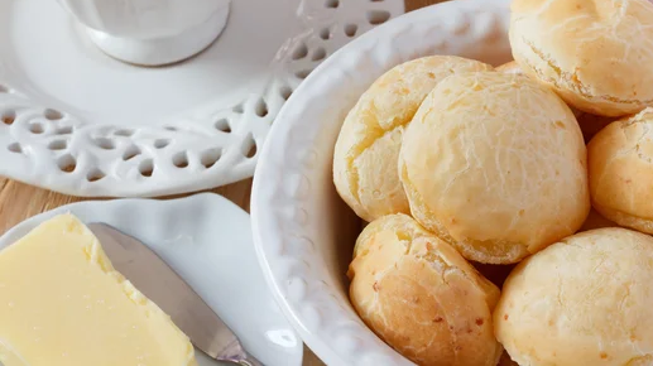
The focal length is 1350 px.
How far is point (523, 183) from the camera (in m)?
0.364
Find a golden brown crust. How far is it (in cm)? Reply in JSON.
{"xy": [495, 165], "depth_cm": 36.4}
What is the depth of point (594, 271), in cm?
35.7
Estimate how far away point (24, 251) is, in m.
0.418
